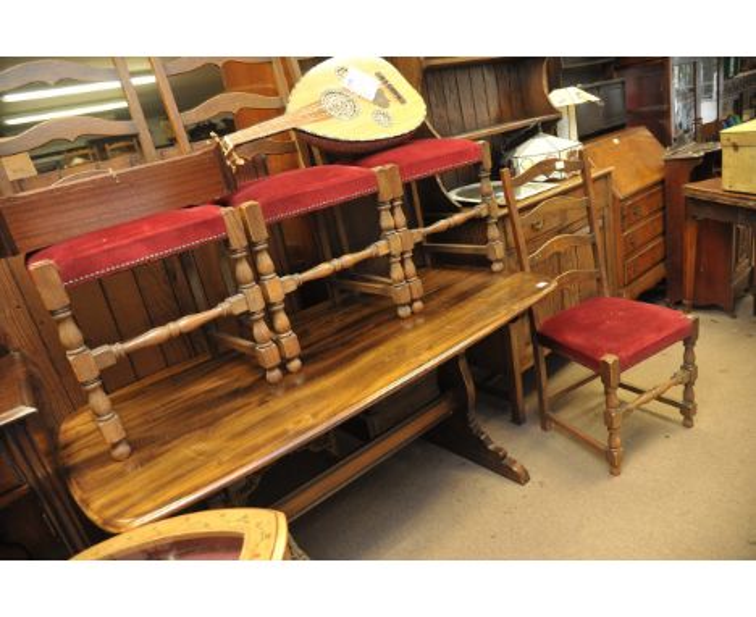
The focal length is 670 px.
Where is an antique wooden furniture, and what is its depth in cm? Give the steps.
Pixel: (302, 406)
Opposite edges: (70, 483), (550, 289)
Apparent span = sqrt((550 - 70)^2 + (483 - 289)^2) = 518 px
Actual span ≈ 134.4 cm
Depth = focal length * actual span / apparent span = 670 * 134.4 / 518 = 173.8 cm
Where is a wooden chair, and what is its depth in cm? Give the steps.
Pixel: (598, 317)
Opposite edges: (530, 168), (621, 465)
Apparent span = sqrt((621 - 530)^2 + (465 - 168)^2) = 311 px
Actual span ≈ 104.0 cm
Depth = focal length * actual span / apparent span = 670 * 104.0 / 311 = 224.1 cm
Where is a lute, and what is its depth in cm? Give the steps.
Pixel: (343, 109)
Opposite edges: (220, 138), (419, 94)
Apparent span = sqrt((419 - 220)^2 + (138 - 94)^2) = 204 px
Actual span ≈ 63.5 cm
Depth = focal length * actual span / apparent span = 670 * 63.5 / 204 = 208.6 cm
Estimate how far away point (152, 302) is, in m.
2.038
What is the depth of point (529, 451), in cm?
243.4
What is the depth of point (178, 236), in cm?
159.0
